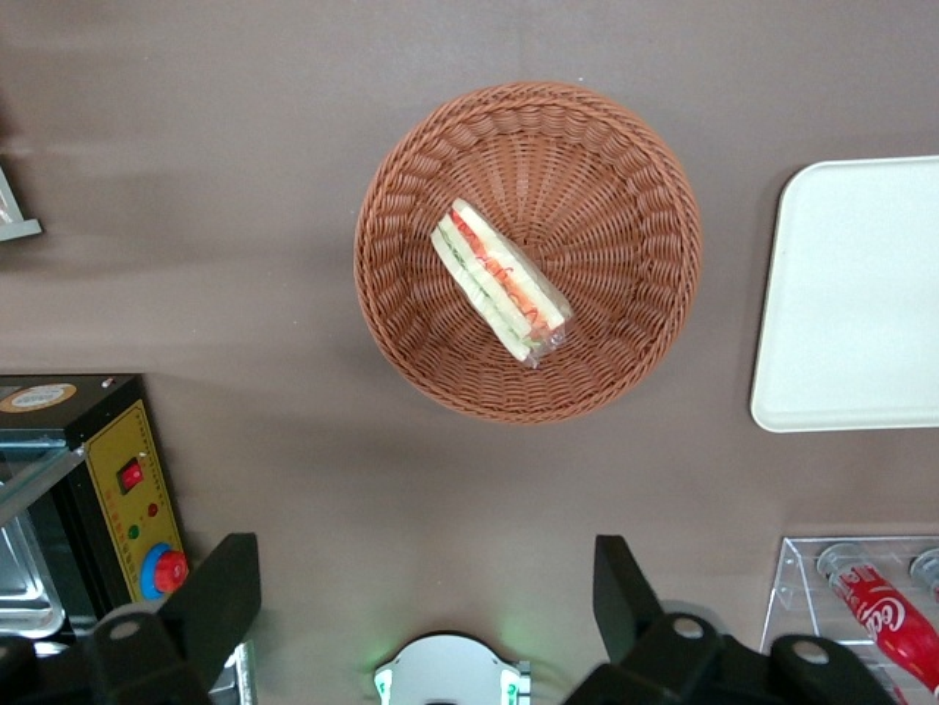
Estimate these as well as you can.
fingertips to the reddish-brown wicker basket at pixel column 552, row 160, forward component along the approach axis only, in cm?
about 35.3 centimeters
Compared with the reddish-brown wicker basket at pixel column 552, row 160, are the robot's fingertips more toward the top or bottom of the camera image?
bottom
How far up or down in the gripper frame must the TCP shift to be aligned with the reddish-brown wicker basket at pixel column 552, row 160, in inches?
6.5 inches up
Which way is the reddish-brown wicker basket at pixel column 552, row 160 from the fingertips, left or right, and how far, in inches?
3.2 inches right
